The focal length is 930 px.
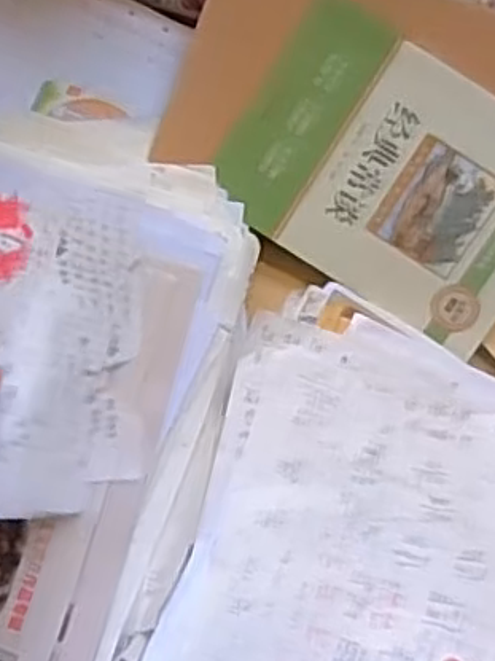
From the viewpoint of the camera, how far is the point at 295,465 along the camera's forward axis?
0.57 meters

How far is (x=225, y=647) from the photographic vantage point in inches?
21.36

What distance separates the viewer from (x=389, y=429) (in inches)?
22.74

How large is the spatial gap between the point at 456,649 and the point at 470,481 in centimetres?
9.6

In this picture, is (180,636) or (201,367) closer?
(180,636)

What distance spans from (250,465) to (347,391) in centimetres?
7.7

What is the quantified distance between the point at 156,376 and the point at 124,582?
5.17 inches

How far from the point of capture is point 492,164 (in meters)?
0.63

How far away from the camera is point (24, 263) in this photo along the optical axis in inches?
21.76

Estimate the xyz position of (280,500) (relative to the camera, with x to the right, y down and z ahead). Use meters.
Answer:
(0.020, 0.103, 0.566)

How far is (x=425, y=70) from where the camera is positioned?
2.054ft

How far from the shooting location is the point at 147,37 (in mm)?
672

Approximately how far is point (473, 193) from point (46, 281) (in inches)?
11.59

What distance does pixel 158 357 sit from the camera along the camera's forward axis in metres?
0.60

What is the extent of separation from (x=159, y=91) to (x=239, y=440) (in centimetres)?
26.9

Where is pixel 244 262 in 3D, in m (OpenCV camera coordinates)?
(-0.002, -0.046, 0.621)

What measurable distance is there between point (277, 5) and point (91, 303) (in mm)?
238

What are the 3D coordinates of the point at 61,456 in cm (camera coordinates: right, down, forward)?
(-11.8, 8.0, 59.0)

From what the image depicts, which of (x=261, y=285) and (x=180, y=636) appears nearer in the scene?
(x=180, y=636)

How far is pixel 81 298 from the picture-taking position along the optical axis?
580mm
